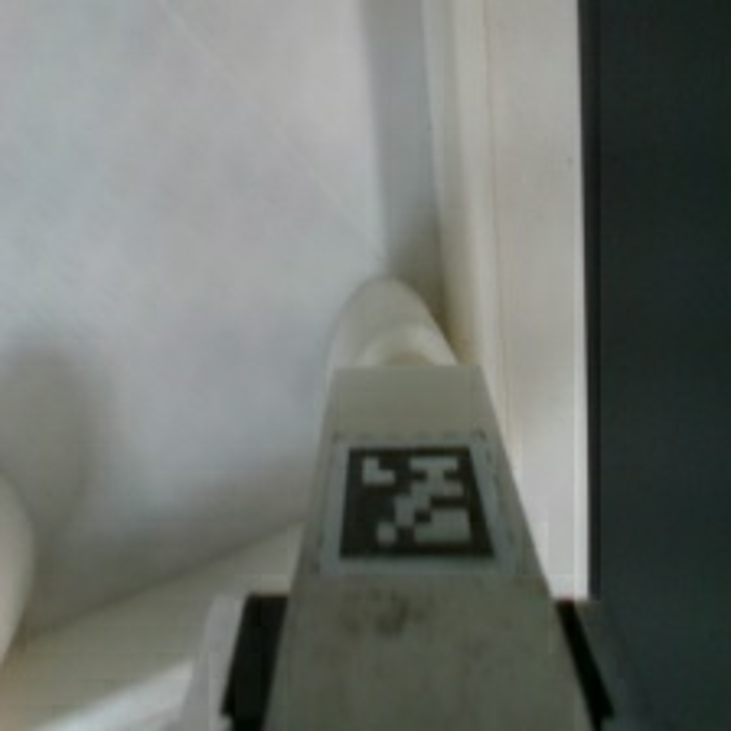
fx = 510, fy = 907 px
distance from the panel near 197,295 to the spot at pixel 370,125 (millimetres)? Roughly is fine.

52

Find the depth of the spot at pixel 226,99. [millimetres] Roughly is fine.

128

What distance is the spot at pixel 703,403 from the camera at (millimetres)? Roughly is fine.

169

